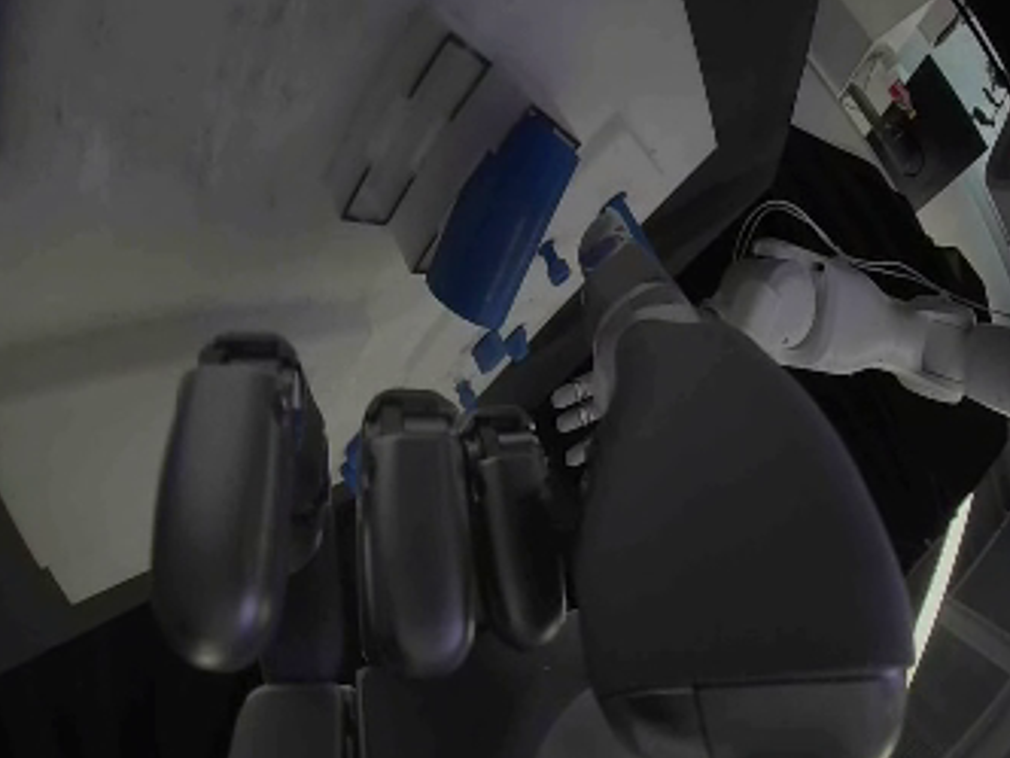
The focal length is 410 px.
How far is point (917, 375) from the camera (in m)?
0.440
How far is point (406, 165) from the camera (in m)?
0.113
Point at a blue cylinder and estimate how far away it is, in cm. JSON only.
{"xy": [506, 208], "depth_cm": 13.0}
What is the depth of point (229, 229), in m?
0.095
